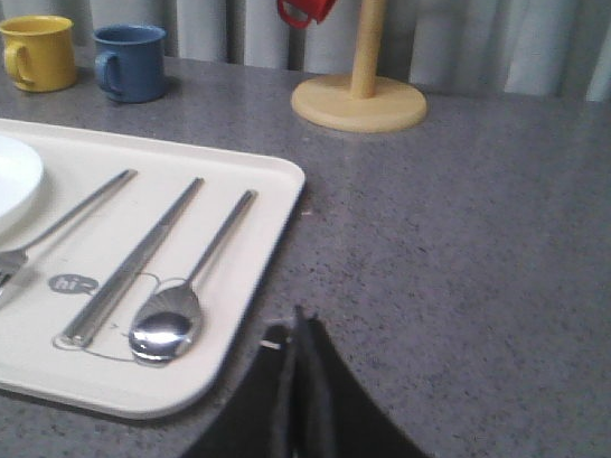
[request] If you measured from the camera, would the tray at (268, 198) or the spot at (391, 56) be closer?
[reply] The tray at (268, 198)
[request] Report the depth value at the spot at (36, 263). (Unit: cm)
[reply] 34.9 cm
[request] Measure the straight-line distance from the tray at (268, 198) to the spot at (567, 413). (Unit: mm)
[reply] 246 mm
